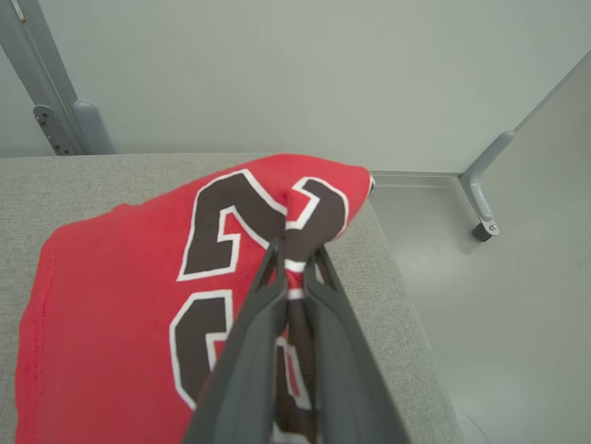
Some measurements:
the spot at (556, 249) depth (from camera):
34.4 in
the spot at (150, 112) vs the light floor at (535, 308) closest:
The spot at (150, 112)
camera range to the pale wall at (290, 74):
22.6 in
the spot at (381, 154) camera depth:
32.6 in
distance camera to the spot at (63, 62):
18.4 in
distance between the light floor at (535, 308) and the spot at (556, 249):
9.7 in
